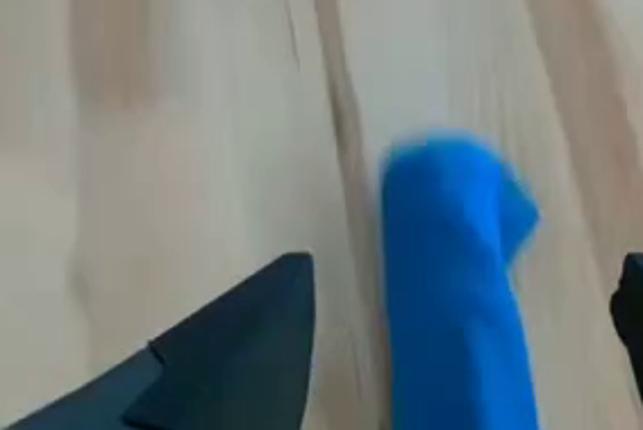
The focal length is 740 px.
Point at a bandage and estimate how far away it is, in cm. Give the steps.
Position in the image: (460, 317)
Opposite edges: (386, 313), (522, 312)
Span in the image = sqrt((522 - 386)^2 + (313 - 312)^2) = 136 px
Physical span: about 4.4 cm
Depth = focal length * physical span / span in the image = 740 * 4.4 / 136 = 23.9 cm
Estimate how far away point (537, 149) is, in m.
0.283
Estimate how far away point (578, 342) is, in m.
0.262
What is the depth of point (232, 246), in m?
0.254
